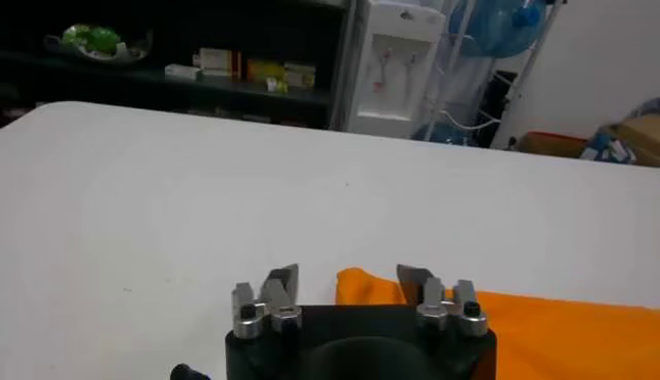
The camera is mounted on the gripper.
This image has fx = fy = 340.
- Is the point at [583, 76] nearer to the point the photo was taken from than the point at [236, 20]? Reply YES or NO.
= NO
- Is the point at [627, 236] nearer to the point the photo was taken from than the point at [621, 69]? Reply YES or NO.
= YES
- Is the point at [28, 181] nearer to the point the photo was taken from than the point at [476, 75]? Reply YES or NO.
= YES
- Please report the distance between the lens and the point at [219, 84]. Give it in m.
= 1.45
